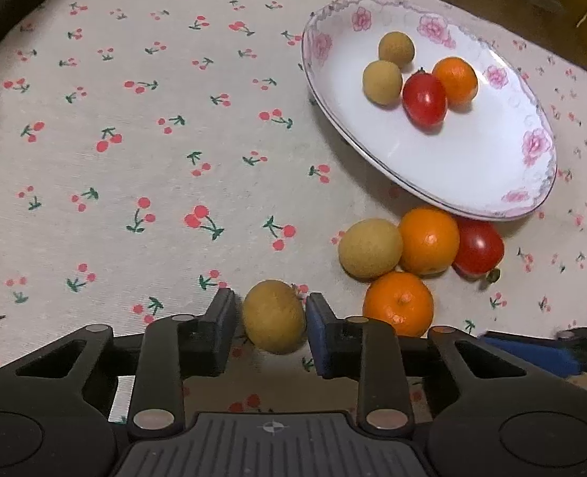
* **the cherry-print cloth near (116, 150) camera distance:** 7.5 inches
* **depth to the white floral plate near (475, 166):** 9.5 inches
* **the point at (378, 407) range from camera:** 2.7 inches
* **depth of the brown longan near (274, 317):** 5.8 inches
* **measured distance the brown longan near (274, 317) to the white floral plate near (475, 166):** 7.0 inches
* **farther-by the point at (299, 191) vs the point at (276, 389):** 1.6 inches
